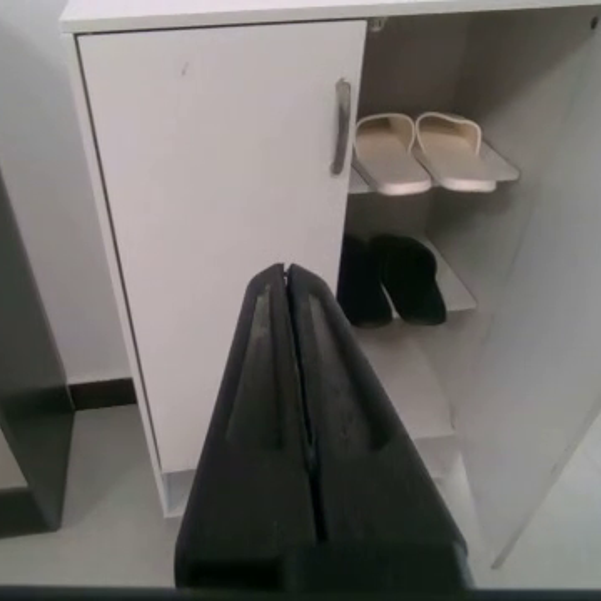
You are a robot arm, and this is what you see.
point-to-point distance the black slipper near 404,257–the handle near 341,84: 372 millimetres
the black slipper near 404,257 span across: 80 millimetres
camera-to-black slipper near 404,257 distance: 796 millimetres
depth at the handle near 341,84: 478 millimetres
